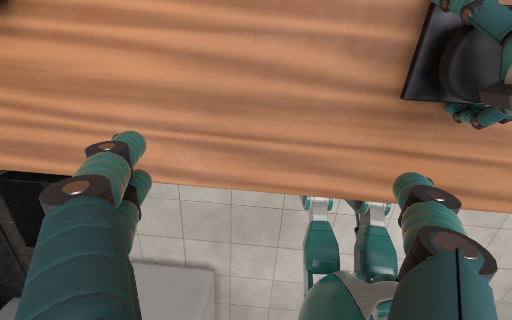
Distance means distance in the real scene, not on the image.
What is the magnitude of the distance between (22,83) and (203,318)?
1.520m

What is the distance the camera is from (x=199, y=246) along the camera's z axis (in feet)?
5.276

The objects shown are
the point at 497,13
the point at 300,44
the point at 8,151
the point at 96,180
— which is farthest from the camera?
the point at 8,151

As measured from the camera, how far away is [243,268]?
1.672 meters

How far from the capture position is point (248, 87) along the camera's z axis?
0.341m

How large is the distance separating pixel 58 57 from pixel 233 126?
0.271 meters

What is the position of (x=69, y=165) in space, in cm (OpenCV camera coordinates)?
(-33.4, 1.0, 41.9)

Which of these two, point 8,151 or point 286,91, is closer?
point 286,91

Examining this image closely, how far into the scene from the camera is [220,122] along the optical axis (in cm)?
36.7

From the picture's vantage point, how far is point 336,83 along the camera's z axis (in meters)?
0.331

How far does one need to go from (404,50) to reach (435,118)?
113mm

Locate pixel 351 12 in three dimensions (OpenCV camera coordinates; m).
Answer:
(0.120, -0.185, 0.294)

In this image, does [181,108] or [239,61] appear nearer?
[239,61]

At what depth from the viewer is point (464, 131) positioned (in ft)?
1.142

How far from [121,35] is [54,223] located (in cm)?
35.2

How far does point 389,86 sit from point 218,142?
0.264 meters

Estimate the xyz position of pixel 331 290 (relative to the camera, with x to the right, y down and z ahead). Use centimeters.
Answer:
(17.9, 30.9, 55.4)

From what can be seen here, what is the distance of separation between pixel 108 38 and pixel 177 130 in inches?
6.04

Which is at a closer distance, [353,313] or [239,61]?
[239,61]

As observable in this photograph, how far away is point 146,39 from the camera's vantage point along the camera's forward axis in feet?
1.059

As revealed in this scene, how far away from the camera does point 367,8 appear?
0.955ft

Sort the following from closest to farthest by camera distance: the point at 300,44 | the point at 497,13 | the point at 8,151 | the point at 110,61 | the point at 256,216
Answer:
the point at 497,13 → the point at 300,44 → the point at 110,61 → the point at 8,151 → the point at 256,216

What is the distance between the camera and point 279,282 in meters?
1.710
